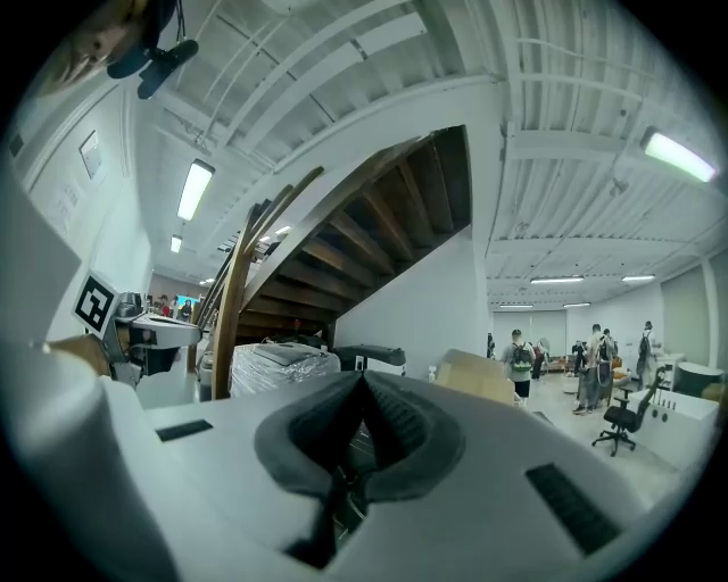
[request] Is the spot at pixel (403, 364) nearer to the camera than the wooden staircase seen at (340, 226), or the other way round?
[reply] the wooden staircase seen at (340, 226)
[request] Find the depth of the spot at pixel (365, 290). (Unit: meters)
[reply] approx. 2.14 metres
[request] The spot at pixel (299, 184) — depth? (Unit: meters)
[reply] approx. 1.12 metres
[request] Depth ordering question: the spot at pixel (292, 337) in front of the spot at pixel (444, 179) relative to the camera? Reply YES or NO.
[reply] NO
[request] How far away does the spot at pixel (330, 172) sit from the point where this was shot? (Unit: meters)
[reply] approx. 1.11 metres
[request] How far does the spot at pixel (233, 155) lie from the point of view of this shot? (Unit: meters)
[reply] approx. 1.07 metres
